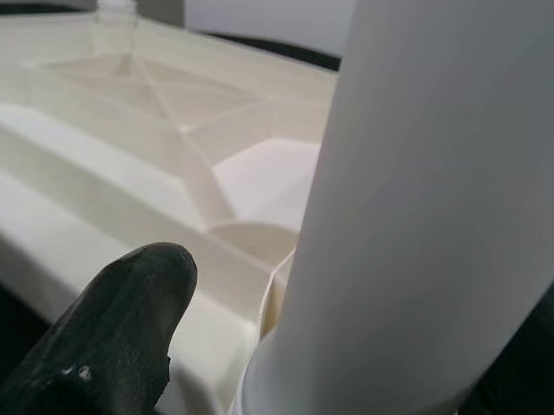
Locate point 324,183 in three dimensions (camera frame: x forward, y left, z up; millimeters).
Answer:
(61, -7, 3)

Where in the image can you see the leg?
(437, 178)

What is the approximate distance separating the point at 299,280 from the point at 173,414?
7.5 centimetres

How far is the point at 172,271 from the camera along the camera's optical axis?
82 mm

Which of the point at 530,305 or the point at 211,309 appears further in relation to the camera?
the point at 211,309

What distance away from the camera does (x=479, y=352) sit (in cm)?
6.0

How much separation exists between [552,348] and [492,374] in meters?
0.010

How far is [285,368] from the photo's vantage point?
73mm

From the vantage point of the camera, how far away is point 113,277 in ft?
0.239

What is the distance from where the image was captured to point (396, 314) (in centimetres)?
5.6

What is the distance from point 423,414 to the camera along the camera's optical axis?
0.064 m

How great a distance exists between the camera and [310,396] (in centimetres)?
6.8

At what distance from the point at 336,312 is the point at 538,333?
31 millimetres

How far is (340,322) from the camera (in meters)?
0.060

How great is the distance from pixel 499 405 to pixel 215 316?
0.092m

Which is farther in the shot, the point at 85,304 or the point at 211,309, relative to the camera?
the point at 211,309

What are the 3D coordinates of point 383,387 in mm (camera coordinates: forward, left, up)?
(61, -16, -27)
